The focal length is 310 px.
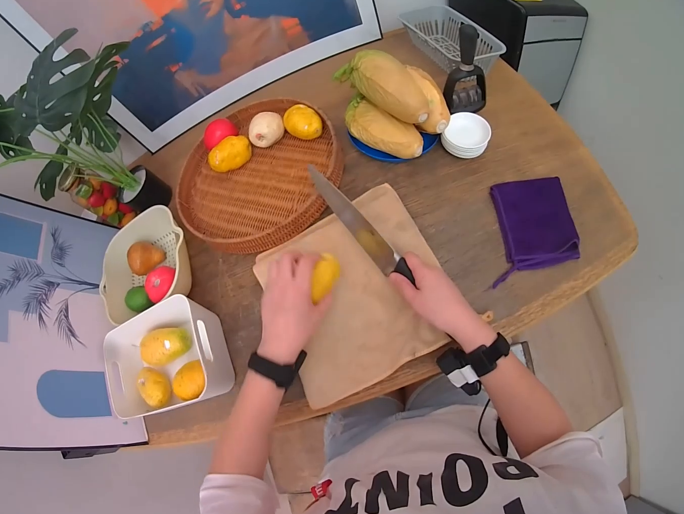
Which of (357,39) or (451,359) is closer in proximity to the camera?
(451,359)

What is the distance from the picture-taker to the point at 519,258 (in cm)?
44.0

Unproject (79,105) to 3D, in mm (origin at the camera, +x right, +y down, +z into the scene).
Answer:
(-336, -207, 262)

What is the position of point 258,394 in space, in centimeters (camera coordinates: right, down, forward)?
(-10.0, 16.7, 34.1)

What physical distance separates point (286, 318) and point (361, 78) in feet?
1.244

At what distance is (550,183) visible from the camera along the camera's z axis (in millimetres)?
452

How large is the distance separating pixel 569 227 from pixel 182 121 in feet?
2.995

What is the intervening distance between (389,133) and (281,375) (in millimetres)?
400

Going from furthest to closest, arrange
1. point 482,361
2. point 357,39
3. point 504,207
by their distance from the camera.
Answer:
1. point 357,39
2. point 504,207
3. point 482,361

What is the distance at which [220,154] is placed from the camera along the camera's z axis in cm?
56.1

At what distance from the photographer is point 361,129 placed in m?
0.508

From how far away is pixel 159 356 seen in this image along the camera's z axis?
17.78 inches

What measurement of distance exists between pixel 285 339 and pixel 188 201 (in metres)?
0.425

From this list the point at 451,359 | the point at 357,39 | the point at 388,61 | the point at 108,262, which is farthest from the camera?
the point at 357,39

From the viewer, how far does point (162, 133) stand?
696 mm

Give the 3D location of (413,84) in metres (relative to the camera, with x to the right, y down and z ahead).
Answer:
(0.116, -0.266, 0.421)

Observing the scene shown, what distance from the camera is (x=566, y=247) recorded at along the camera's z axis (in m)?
0.415

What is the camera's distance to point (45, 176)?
431mm

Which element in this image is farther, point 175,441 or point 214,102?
point 214,102

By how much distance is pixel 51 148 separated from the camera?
1.379 ft

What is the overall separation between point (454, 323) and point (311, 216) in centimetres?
29.3

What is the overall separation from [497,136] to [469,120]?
9.7 cm

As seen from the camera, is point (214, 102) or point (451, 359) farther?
point (214, 102)
